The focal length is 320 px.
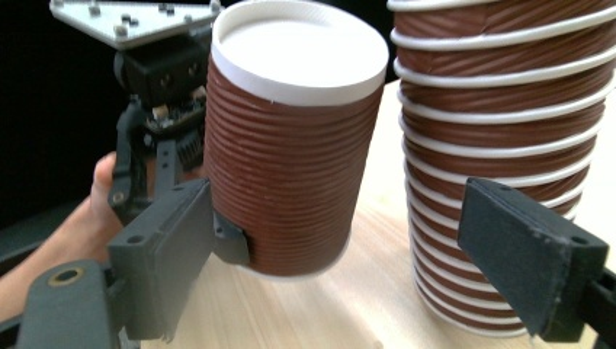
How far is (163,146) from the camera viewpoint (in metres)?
0.175

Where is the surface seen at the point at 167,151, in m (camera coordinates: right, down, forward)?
(-0.076, -0.013, 0.171)

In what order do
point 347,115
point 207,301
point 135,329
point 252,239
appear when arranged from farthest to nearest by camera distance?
point 207,301 → point 252,239 → point 347,115 → point 135,329

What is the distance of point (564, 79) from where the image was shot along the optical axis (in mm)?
112

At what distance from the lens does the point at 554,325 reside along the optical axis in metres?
0.067

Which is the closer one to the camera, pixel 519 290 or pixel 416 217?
pixel 519 290

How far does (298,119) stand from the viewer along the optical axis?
11.1 centimetres

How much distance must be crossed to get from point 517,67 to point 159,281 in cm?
12.9

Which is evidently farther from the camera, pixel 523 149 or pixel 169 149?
pixel 169 149

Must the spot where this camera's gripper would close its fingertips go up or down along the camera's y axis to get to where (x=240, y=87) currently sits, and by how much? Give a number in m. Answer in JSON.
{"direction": "up", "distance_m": 0.039}

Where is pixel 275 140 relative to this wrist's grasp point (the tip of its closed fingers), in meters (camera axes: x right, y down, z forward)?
(-0.021, -0.021, 0.003)

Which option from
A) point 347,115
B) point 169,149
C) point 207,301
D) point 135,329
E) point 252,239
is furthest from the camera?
point 207,301

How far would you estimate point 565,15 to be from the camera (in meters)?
0.100

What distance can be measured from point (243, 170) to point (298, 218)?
0.031 m

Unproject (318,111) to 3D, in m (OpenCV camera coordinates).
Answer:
(0.004, -0.022, 0.110)

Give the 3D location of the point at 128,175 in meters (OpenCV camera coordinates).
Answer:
(-0.090, 0.000, 0.158)

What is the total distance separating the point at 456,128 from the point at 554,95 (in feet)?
0.112

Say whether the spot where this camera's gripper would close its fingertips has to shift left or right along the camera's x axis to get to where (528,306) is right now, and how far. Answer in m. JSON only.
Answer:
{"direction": "right", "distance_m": 0.042}

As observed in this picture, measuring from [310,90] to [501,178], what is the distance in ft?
0.302

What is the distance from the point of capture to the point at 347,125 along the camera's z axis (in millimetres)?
119

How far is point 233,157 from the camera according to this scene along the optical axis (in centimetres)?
12.5

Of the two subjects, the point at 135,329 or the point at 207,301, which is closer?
the point at 135,329

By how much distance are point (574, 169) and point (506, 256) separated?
8.5cm

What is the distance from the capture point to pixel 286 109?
109mm

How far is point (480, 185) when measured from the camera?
8.8 cm

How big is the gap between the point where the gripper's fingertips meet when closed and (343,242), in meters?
0.059

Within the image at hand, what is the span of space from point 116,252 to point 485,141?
132 mm
